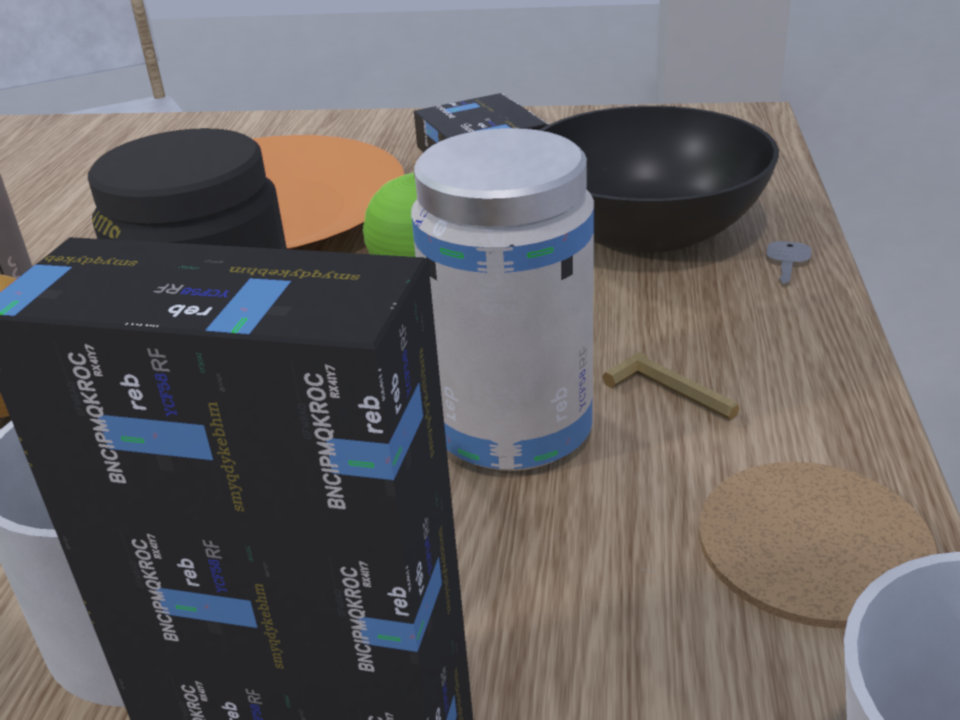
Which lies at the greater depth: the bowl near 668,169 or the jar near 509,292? The bowl.
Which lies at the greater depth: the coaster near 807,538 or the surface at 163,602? The coaster near 807,538.
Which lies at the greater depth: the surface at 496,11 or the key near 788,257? The surface at 496,11.
